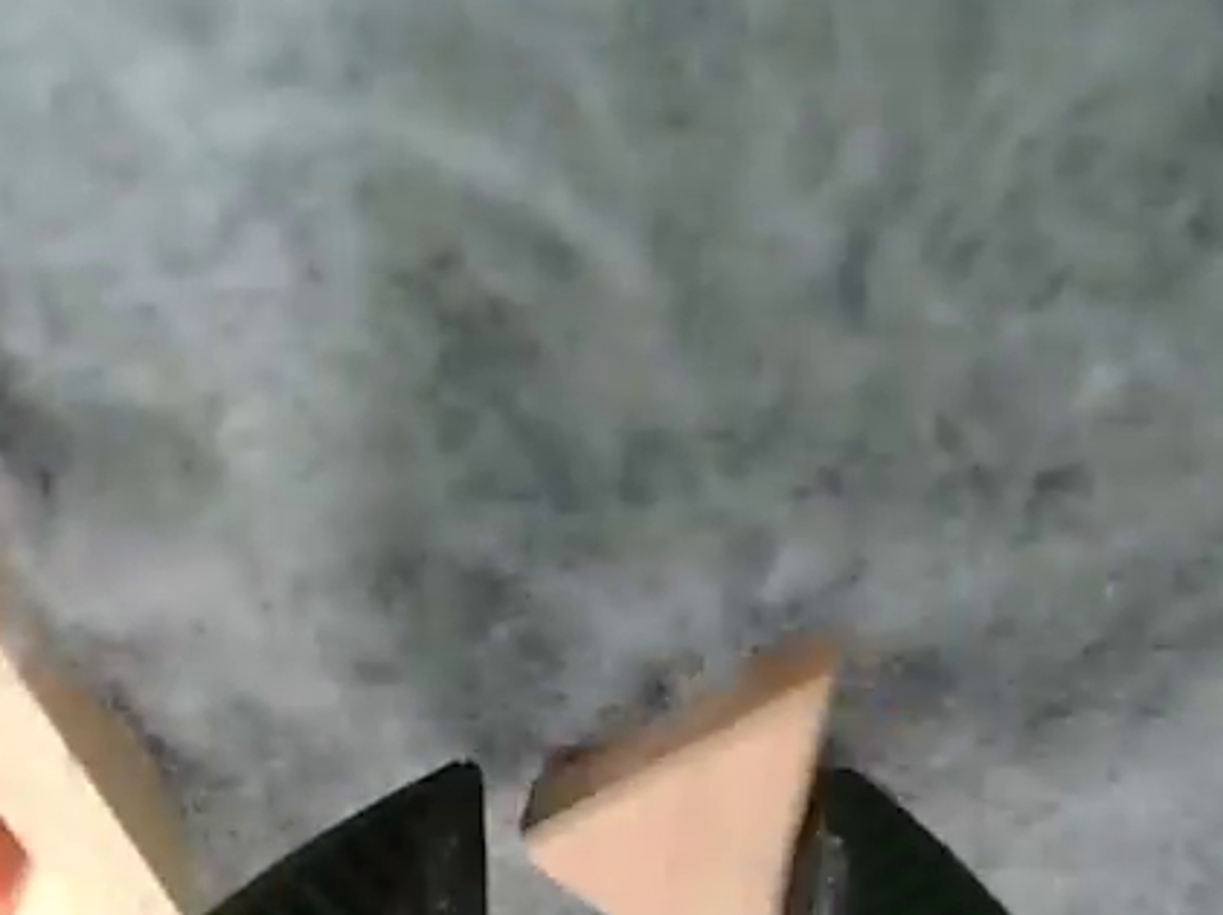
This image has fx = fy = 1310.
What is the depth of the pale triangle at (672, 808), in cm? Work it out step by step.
Physical size ≈ 2.4 cm
Opposite edges: (538, 780), (796, 835)
Apparent size = √((796 − 538)² + (835 − 780)²) = 264 px
Distance from the camera = focal length × physical size / apparent size = 1310 × 2.4 / 264 = 11.9 cm
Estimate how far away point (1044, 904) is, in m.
0.132
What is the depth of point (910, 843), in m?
0.112
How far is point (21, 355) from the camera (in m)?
0.098
